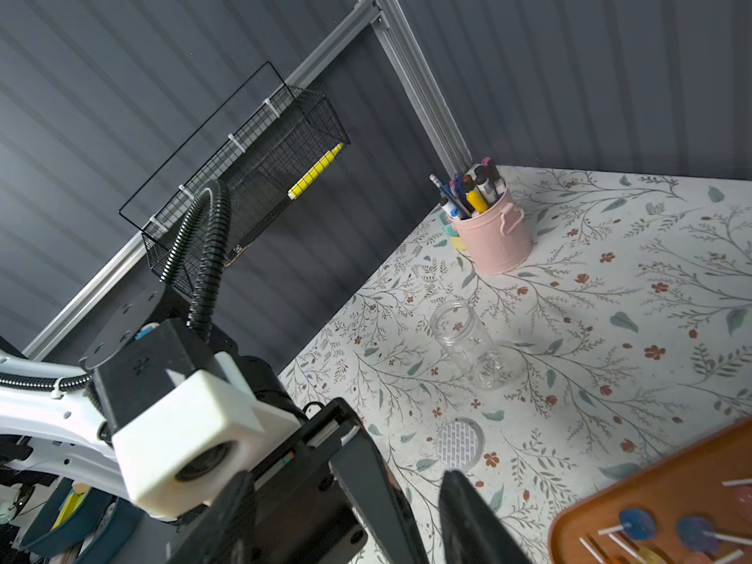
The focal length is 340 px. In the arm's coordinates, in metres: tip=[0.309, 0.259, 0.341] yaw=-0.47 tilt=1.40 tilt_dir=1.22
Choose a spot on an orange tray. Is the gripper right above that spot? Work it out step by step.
Orange tray: at (669, 494)
Going straight down, the gripper lands: below the image
Offset right in the image ≈ 0.103 m
Offset up in the image ≈ 0.088 m
Image right, in the arm's axes = (cos(yaw), sin(yaw)) = (cos(-0.47), sin(-0.47)) = (0.892, -0.453)
Image up, in the arm's axes = (-sin(yaw), cos(yaw)) = (0.453, 0.892)
Move = offset right × image right + offset up × image up = 0.103 × (0.892, -0.453) + 0.088 × (0.453, 0.892) = (0.132, 0.032) m
Goal = tip + move = (0.309, 0.259) + (0.132, 0.032) = (0.441, 0.291) m
Distance to move = √(0.132² + 0.032²) = 0.136 m
Lined up (within 0.02 m)? 0.136 ≥ 0.02, so no
